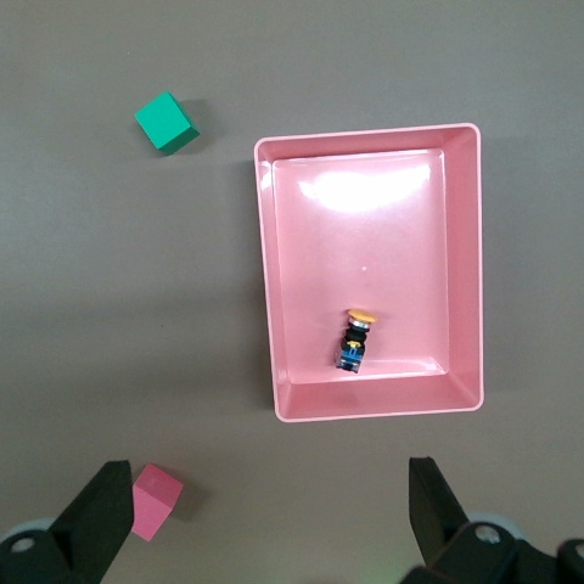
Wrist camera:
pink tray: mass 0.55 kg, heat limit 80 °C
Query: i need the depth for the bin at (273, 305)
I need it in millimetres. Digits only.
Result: 558
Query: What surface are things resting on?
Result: A plain grey surface.
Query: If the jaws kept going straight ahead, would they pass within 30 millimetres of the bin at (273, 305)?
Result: Yep
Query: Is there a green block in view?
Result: Yes, there is a green block at the upper left.
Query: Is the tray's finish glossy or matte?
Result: Glossy.
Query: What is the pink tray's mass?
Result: The pink tray's mass is 0.55 kg.
